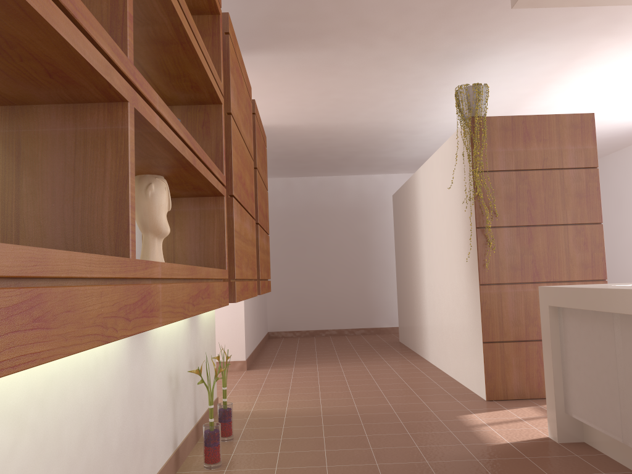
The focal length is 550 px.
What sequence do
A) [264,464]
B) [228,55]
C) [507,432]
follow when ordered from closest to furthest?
[228,55] → [264,464] → [507,432]

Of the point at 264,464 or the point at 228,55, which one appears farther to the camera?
the point at 264,464

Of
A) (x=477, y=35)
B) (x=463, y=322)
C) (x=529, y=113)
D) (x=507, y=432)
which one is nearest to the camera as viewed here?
(x=507, y=432)

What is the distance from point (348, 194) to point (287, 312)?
2073mm

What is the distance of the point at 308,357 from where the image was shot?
6.20m

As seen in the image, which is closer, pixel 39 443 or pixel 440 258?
pixel 39 443

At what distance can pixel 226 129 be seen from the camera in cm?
223

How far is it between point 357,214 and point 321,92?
3.99 metres

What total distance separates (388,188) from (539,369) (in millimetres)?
5160

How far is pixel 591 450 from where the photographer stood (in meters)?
2.66

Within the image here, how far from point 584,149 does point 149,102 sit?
12.0 ft

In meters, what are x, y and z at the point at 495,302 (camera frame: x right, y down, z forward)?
(1.26, 0.46, 3.82)

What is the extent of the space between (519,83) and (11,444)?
182 inches

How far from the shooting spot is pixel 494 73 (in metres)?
4.46

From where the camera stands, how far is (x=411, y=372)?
5.00m

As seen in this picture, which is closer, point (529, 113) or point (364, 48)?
point (364, 48)

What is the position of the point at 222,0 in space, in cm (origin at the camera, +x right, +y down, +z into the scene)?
(-54, -136, 315)

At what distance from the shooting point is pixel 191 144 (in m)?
1.43

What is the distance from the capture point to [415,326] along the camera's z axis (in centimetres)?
624

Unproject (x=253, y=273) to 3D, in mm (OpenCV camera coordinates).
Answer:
(-331, 191, 2889)

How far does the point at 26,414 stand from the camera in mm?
1266

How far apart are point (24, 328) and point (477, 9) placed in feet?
11.3

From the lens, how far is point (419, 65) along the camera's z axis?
13.9 ft
